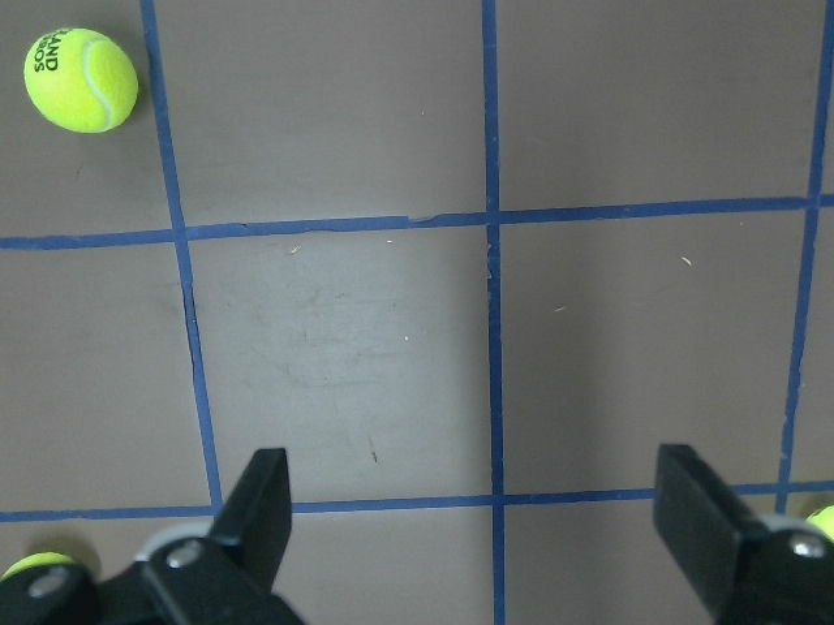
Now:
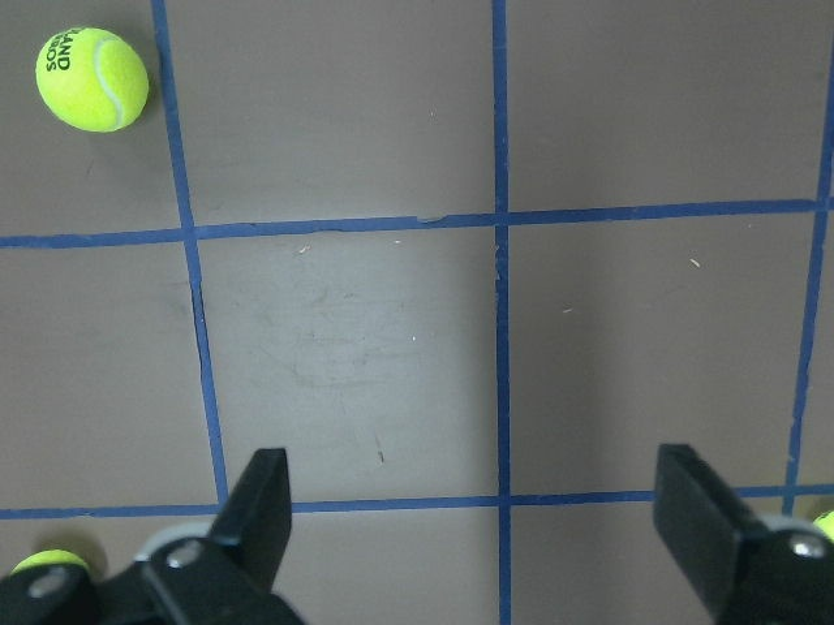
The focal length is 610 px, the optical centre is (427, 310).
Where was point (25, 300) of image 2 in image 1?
[15, 302]
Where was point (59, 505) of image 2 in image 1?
[51, 508]
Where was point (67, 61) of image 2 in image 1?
[54, 62]
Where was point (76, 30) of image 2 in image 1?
[64, 31]
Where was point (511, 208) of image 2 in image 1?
[502, 207]
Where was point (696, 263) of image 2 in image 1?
[688, 261]
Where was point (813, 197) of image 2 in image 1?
[804, 194]
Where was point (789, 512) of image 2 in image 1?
[782, 509]
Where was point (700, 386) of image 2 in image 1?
[693, 384]
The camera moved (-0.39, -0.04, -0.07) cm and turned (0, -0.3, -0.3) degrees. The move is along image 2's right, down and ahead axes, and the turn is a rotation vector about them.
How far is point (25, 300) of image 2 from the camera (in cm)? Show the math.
In image 1: (15, 302)
Lens distortion: small
With the camera's turn undone = (15, 302) rotated by (0, 0.3, 0.3) degrees = (20, 300)
Shift in x = 20 − 25 = -5 px, too small to triangulate
Depth by eye ≈ 48.1 cm
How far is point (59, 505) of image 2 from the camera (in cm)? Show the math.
In image 1: (51, 508)
Lens distortion: small
With the camera's turn undone = (51, 508) rotated by (0, 0.3, 0.3) degrees = (54, 505)
Shift in x = 54 − 59 = -5 px, too small to triangulate
Depth by eye ≈ 52.5 cm
